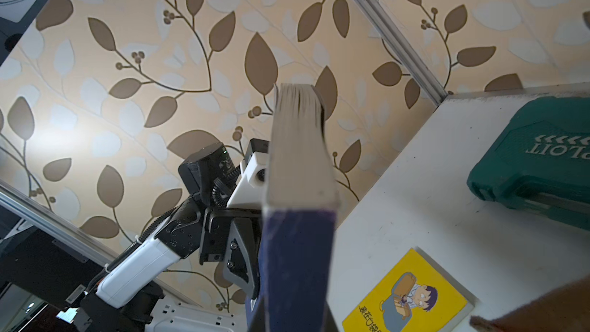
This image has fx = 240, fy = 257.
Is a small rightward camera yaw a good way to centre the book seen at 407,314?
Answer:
yes
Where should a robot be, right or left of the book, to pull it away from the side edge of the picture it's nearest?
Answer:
left
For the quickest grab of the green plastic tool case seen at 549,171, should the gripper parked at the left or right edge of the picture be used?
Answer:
right
